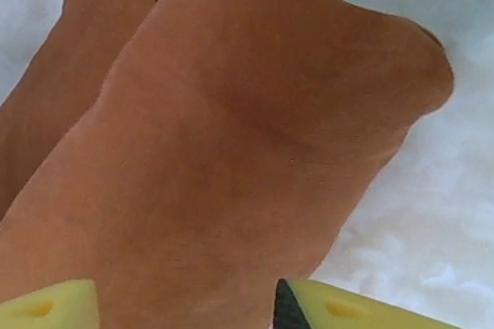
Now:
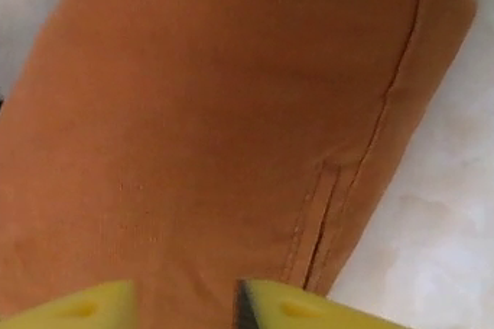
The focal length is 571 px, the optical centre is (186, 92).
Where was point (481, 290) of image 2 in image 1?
out of view
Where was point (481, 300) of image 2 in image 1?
out of view
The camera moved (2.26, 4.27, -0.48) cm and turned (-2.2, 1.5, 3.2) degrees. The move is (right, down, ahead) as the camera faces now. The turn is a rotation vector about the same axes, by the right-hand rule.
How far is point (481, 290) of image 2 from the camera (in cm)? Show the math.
In image 1: out of view, so can't triangulate
Depth by eye ≈ 20.2 cm
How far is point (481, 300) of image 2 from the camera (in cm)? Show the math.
In image 1: out of view, so can't triangulate
Depth by eye ≈ 20.2 cm
